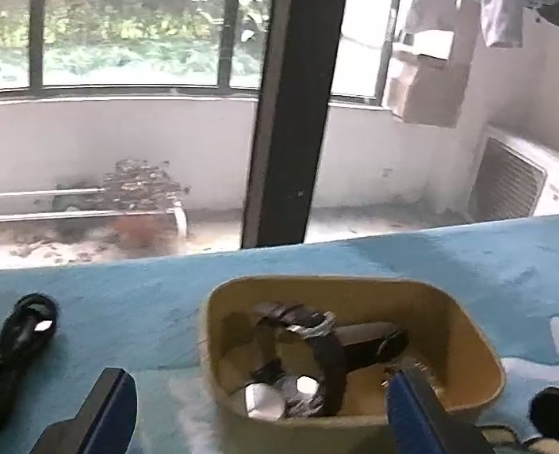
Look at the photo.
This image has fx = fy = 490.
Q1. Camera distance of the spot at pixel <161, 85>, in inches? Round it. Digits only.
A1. 70

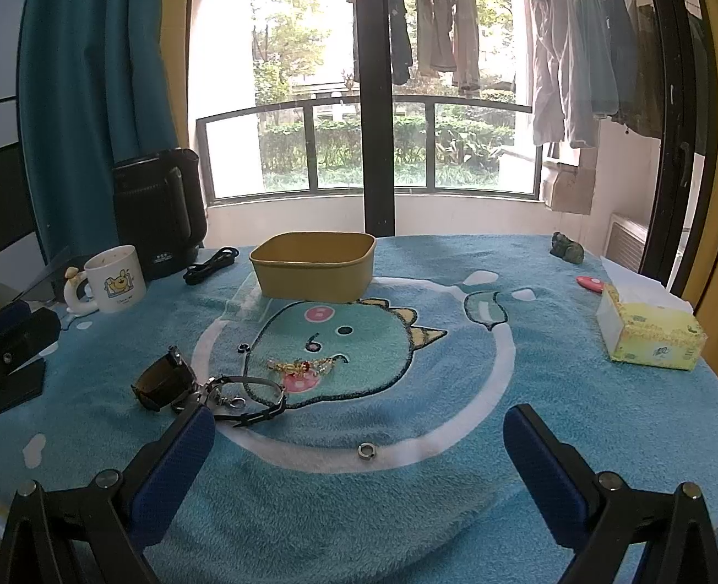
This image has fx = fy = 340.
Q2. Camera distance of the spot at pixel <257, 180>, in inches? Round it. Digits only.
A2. 82

